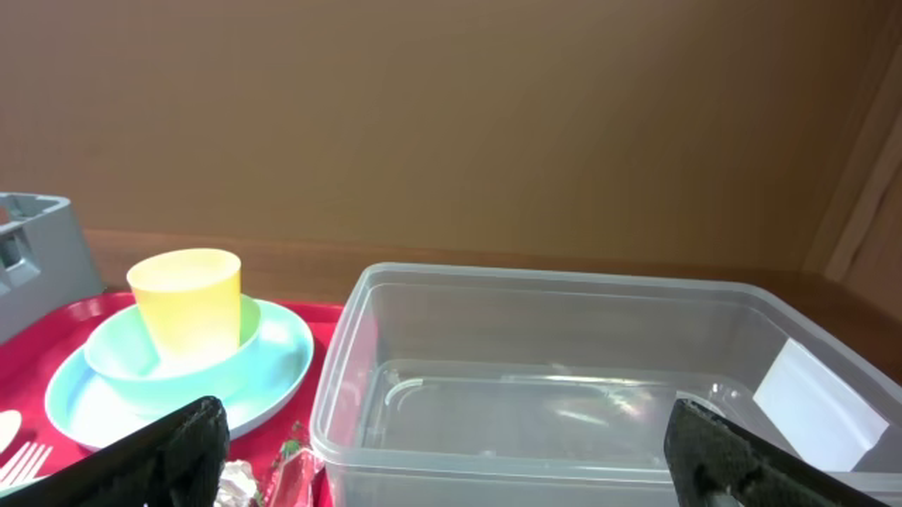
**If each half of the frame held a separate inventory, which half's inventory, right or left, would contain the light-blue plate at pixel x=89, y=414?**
Left

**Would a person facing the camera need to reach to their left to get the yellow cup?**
No

